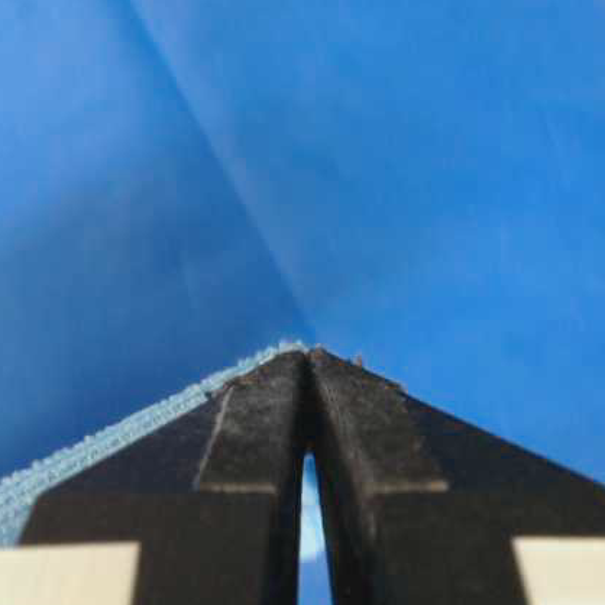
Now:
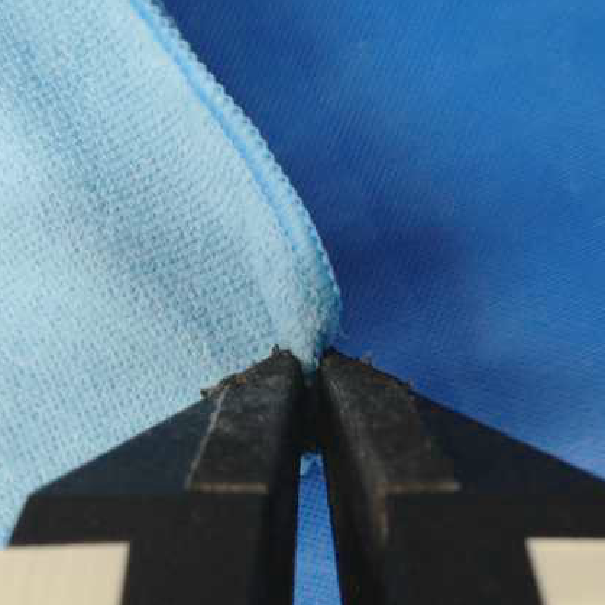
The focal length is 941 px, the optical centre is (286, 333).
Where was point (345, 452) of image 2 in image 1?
on the gripper
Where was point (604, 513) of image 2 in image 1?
on the gripper
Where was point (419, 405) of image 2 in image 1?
on the gripper
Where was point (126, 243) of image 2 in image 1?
hidden
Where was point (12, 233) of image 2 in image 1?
hidden
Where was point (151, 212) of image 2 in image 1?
hidden
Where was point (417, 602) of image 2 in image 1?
on the gripper
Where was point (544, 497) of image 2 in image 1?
on the gripper
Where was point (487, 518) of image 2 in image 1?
on the gripper
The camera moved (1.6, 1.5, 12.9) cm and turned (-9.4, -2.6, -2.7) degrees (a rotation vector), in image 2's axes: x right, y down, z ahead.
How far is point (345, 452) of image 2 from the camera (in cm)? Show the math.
Same point in image 1: it moves with the camera, so can't triangulate
Estimated depth ~ 11.2 cm
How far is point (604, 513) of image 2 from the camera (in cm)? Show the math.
Same point in image 1: it moves with the camera, so can't triangulate
Estimated depth ~ 8.0 cm
